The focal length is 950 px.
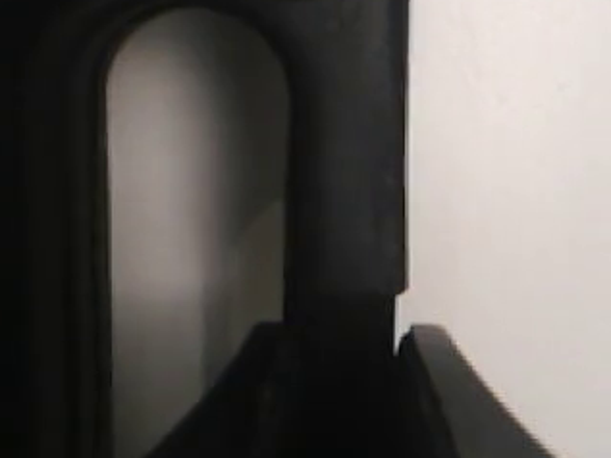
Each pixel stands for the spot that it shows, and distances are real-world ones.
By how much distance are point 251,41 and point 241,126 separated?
1.3 centimetres

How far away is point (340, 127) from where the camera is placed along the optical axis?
0.360 feet

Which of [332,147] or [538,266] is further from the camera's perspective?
[538,266]

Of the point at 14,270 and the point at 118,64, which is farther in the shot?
the point at 118,64

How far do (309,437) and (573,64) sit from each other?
8.4 centimetres

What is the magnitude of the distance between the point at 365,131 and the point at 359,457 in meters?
0.036

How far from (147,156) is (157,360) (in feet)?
0.106

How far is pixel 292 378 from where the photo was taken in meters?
0.104

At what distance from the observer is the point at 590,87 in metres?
0.147

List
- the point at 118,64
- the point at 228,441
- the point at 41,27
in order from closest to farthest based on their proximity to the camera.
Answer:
the point at 228,441, the point at 41,27, the point at 118,64

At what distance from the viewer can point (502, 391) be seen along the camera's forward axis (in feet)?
0.516

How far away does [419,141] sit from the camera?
14.8 centimetres

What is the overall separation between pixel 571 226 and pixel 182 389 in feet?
0.221

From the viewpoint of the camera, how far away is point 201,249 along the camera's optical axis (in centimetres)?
14.9

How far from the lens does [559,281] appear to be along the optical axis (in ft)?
0.505

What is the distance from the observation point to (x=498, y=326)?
155 mm

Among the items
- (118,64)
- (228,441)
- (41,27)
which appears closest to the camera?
(228,441)

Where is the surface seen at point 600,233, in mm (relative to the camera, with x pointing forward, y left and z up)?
(152, -48, -1)

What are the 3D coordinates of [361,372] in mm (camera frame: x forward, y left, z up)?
(108, -6, -16)

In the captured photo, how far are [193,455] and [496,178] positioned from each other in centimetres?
8.0

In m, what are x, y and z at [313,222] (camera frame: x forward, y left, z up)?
(0.112, -0.001, 0.001)

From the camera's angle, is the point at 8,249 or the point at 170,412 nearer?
the point at 8,249

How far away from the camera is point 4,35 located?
4.16 inches
